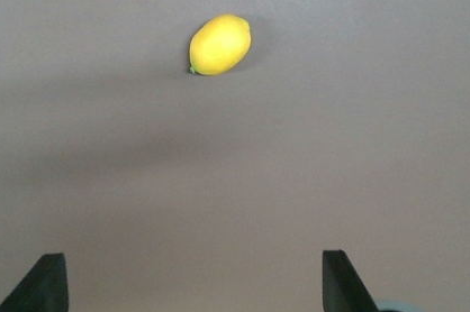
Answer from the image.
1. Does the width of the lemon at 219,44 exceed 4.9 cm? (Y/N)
Y.
